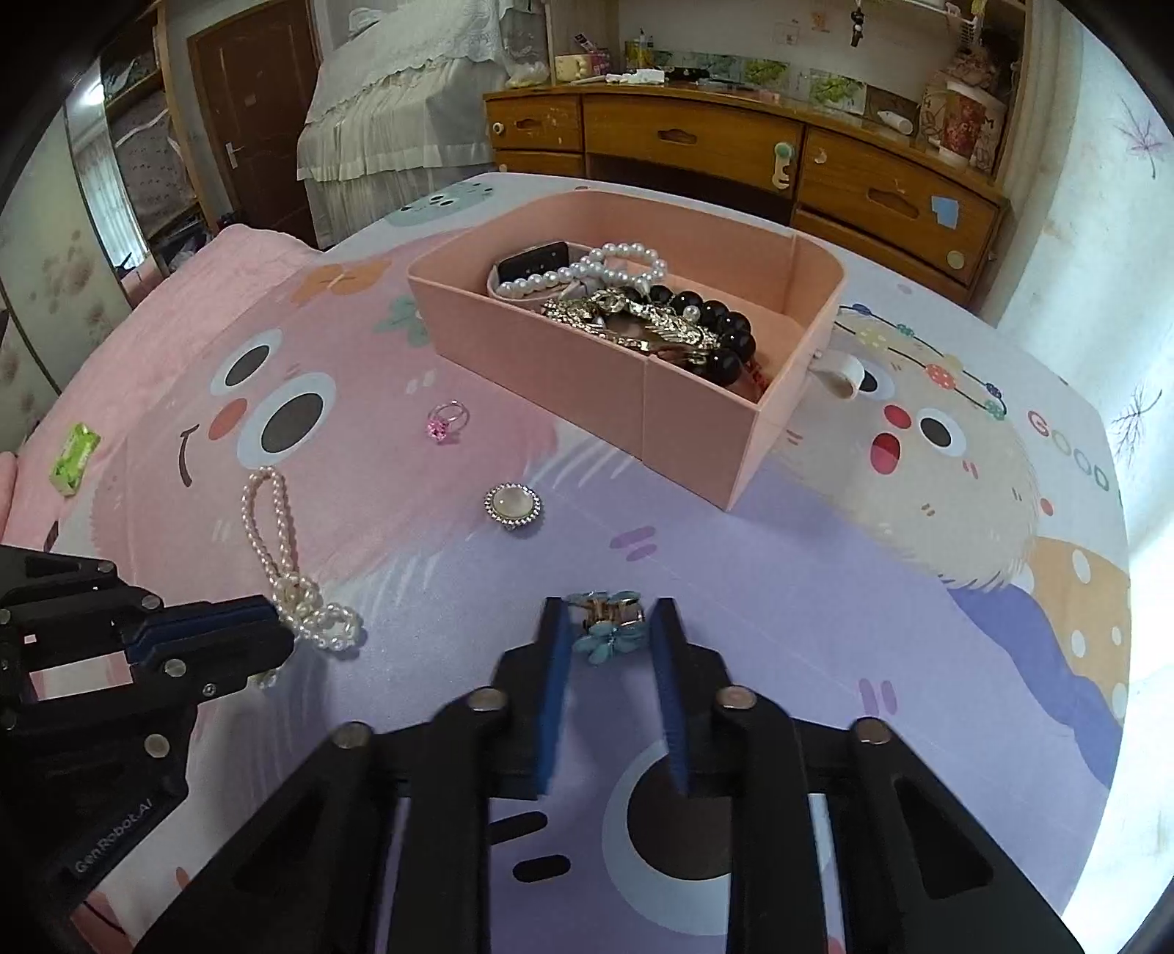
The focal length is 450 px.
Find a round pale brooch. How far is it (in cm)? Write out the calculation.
Position in the image: (513, 505)
Edges: (496, 522), (530, 488)
Size in the image = √((530 - 496)² + (522 - 488)²) = 48 px
Actual size ≈ 1.7 cm
Distance from the camera = focal length × actual size / size in the image = 450 × 1.7 / 48 = 15.9 cm
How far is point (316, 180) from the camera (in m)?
1.368
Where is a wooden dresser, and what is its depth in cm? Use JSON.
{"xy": [734, 147], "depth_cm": 59.6}
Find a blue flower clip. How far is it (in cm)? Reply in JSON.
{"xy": [608, 624], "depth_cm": 12.7}
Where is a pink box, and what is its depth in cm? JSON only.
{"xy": [720, 448], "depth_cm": 13.1}
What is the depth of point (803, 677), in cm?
12.0
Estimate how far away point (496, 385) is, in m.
0.193
